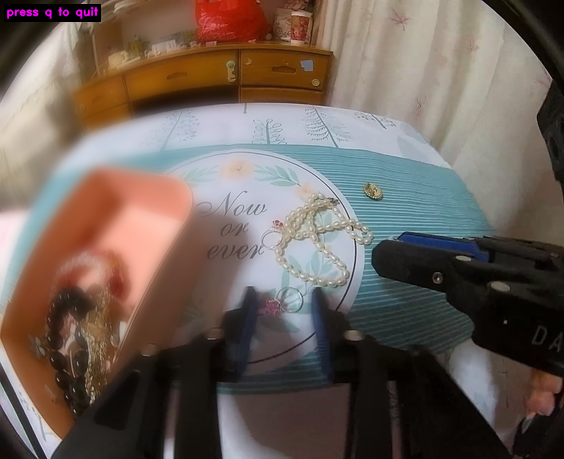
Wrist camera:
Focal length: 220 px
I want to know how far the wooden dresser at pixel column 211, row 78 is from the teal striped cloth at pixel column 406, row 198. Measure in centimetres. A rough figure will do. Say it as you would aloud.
eighty-two centimetres

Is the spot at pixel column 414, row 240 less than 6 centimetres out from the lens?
no

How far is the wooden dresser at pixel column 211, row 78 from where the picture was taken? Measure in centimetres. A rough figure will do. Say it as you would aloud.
sixty-three centimetres

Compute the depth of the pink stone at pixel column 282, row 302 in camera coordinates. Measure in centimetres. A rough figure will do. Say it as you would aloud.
thirteen centimetres

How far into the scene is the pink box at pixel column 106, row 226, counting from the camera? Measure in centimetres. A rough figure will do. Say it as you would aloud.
fifteen centimetres

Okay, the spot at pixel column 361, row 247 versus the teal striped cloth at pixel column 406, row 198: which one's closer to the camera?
the spot at pixel column 361, row 247

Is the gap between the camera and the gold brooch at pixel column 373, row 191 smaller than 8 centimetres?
no

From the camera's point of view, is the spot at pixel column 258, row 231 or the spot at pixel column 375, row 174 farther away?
the spot at pixel column 375, row 174

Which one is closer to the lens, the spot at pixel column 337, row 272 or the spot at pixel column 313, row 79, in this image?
the spot at pixel column 337, row 272

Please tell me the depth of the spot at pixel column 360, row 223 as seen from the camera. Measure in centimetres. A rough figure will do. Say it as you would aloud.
sixteen centimetres

